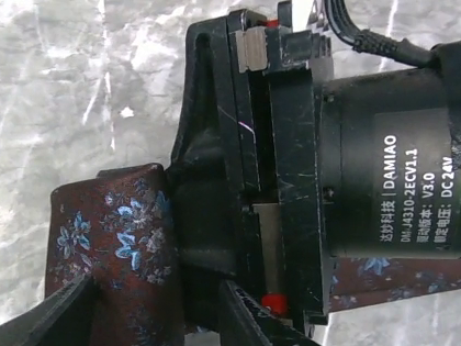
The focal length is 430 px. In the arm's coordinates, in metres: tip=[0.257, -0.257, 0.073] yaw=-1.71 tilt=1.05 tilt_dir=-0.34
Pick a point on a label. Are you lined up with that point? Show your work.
Label: at (417, 196)
Where the gripper would land if lowered straight down: (117, 290)
Error right in the picture ≈ 0.048 m
Error up in the picture ≈ 0.024 m
Picture right, in the arm's axes = (cos(yaw), sin(yaw)) = (cos(-1.71), sin(-1.71)) = (-0.139, -0.990)
Picture up, in the arm's axes = (-sin(yaw), cos(yaw)) = (0.990, -0.139)
Move = error right * picture right + error up * picture up = 0.048 * (-0.139, -0.990) + 0.024 * (0.990, -0.139) = (0.017, -0.051) m
Goal = tip + move = (0.257, -0.257) + (0.017, -0.051) = (0.274, -0.308) m
Distance to move = sqrt(0.017^2 + (-0.051)^2) = 0.054 m
Lined up (within 0.02 m)? 0.054 >= 0.02, so no
